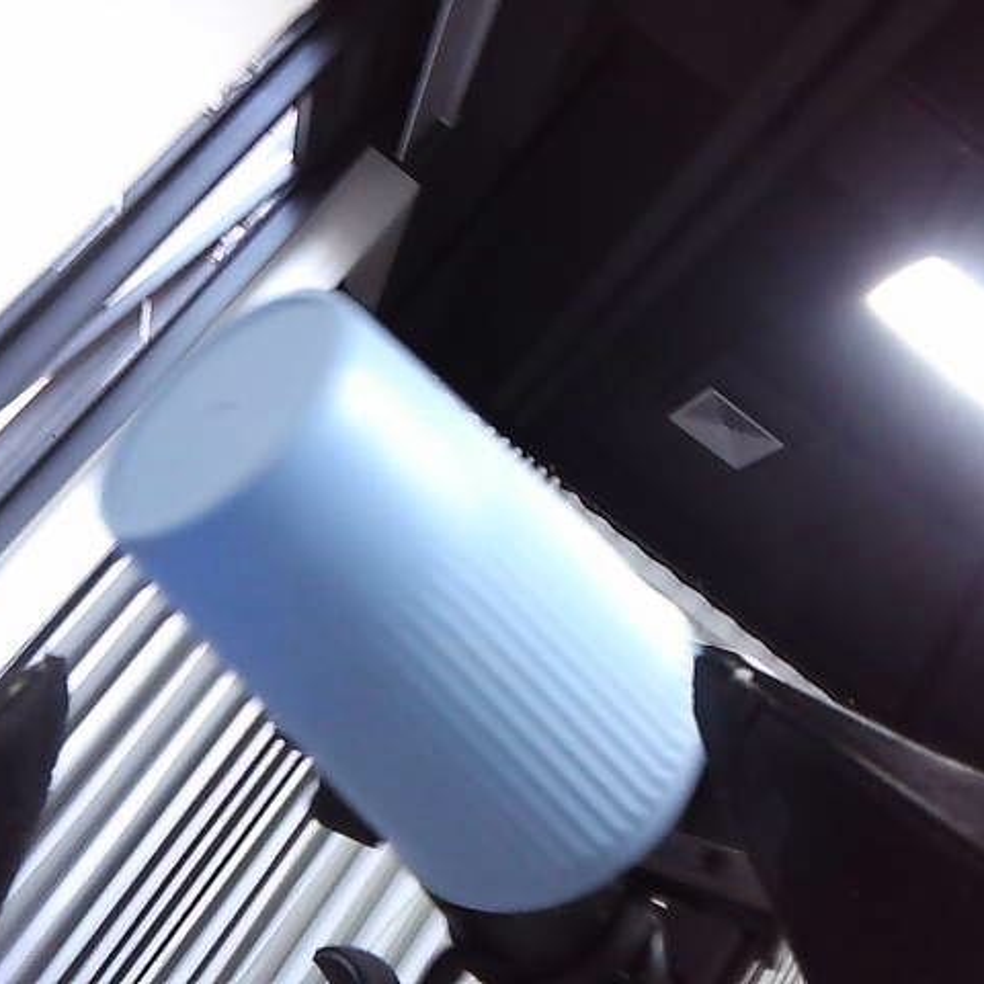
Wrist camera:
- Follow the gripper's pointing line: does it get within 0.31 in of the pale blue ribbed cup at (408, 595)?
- no
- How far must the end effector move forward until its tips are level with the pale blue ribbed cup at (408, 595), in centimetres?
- 6.3 cm
